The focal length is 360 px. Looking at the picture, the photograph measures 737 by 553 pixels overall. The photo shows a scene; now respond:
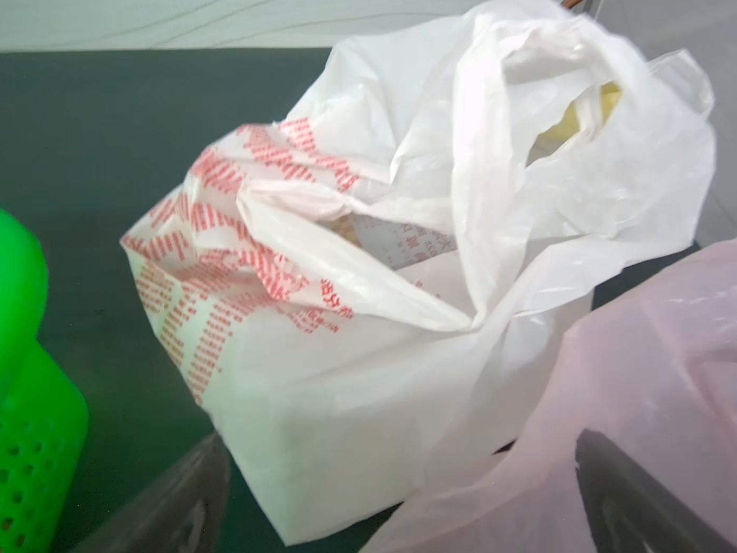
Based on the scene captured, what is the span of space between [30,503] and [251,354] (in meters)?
0.095

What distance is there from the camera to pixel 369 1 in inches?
16.09

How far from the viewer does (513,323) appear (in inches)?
6.23

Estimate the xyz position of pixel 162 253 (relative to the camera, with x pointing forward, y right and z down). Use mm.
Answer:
(167, -93, -10)

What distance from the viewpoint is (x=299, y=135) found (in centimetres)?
19.0

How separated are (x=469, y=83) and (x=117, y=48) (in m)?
0.466

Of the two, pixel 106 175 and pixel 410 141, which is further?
pixel 106 175

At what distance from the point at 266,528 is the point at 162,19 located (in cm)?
48.2

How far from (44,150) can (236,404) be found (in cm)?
31.9

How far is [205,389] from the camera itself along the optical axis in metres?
0.151

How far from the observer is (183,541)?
0.089m

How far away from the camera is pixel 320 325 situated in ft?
0.511

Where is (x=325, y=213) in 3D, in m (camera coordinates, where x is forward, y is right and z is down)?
(0.173, -0.020, -0.029)

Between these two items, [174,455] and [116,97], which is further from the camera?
[116,97]

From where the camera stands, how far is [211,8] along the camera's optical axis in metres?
0.402

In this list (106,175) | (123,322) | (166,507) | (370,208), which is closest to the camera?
(166,507)

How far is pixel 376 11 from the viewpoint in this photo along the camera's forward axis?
1.368ft
